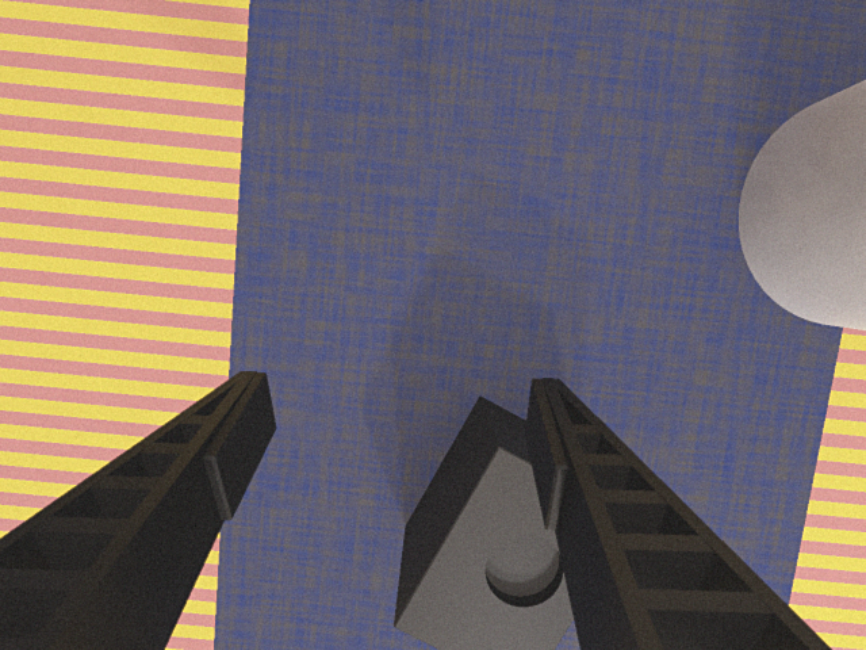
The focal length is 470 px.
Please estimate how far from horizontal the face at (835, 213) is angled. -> Roughly 89 deg.
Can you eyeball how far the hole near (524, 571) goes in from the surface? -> Roughly 0.6 centimeters.
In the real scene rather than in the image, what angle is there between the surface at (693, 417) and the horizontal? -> Roughly 0 deg.
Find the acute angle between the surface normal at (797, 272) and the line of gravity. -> Roughly 89 deg.
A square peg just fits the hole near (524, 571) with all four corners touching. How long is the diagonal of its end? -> Roughly 2.7 centimeters.
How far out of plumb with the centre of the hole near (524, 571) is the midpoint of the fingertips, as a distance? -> Roughly 8.0 centimeters.
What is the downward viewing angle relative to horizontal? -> Roughly 84 deg.
